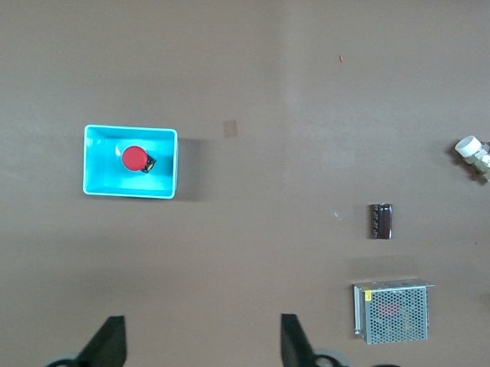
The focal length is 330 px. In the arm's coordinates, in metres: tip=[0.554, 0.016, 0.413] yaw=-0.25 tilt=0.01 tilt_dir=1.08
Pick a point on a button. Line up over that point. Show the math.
Button: pixel (134, 157)
Spot straight below the gripper: (218, 220)
Offset right in the image: about -0.126 m
Offset up in the image: about 0.108 m
Image right, in the arm's axes = (cos(yaw), sin(yaw)) = (cos(-0.25), sin(-0.25)) = (0.969, -0.247)
Image up, in the arm's axes = (-sin(yaw), cos(yaw)) = (0.247, 0.969)
Move = offset right * image right + offset up * image up = -0.126 * (0.969, -0.247) + 0.108 * (0.247, 0.969) = (-0.095, 0.136) m
Target = tip + move = (0.554, 0.016) + (-0.095, 0.136) = (0.459, 0.152) m
Length of the move = sqrt((-0.095)^2 + 0.136^2) = 0.166 m
Lined up already (within 0.02 m)? 0.166 >= 0.02, so no
